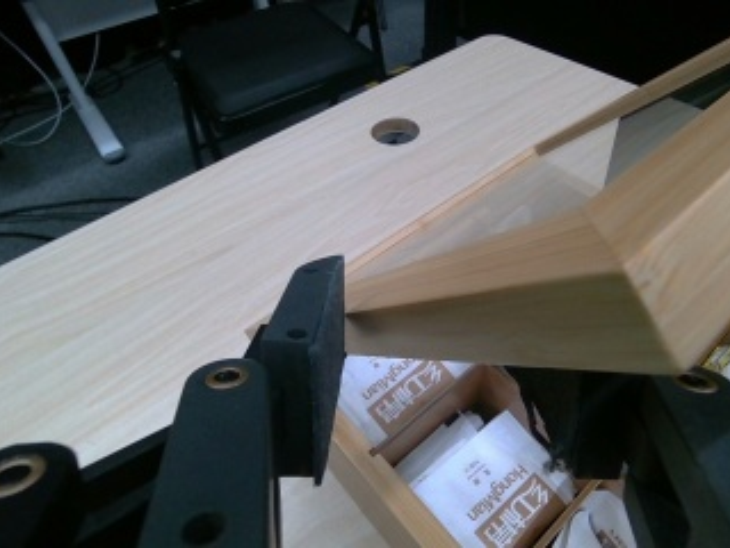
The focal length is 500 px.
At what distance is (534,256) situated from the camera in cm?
6.7

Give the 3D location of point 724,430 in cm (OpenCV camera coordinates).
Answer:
(4.4, 1.9, 5.8)

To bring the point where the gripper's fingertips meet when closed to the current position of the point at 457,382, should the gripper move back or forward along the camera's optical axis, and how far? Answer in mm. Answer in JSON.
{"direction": "forward", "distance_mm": 122}

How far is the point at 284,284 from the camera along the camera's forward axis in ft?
1.242

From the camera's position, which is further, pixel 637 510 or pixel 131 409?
pixel 131 409

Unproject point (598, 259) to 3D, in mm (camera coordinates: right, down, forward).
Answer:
(27, -2, 55)

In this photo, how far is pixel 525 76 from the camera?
1.832 ft

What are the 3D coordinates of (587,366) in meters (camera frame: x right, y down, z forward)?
(0.030, 0.012, 0.065)

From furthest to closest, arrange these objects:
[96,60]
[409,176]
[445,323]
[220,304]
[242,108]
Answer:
[96,60]
[242,108]
[409,176]
[220,304]
[445,323]

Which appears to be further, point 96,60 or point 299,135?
point 96,60

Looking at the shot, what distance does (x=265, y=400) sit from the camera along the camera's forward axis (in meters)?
0.068

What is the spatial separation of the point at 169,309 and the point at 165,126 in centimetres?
154.6

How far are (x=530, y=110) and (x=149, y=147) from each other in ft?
4.758

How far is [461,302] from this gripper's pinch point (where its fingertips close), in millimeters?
37

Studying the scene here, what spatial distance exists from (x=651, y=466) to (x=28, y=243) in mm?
1618

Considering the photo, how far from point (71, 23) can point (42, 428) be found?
5.868 feet

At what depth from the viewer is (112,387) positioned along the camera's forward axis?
33.1 cm

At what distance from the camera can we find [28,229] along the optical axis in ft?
4.638

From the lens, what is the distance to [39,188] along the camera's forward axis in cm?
153.5

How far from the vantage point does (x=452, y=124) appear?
50.5 centimetres

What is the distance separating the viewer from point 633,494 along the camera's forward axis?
0.236 feet

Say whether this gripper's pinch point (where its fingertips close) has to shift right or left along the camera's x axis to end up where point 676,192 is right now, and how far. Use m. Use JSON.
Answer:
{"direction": "right", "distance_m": 0.023}

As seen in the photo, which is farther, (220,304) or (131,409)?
(220,304)

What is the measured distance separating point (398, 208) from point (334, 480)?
0.231 metres

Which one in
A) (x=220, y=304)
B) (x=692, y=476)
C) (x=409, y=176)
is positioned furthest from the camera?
(x=409, y=176)

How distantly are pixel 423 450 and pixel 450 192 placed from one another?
0.258 meters

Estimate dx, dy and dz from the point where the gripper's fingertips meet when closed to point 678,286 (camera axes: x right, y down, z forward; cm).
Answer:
(1.9, -0.6, -6.0)
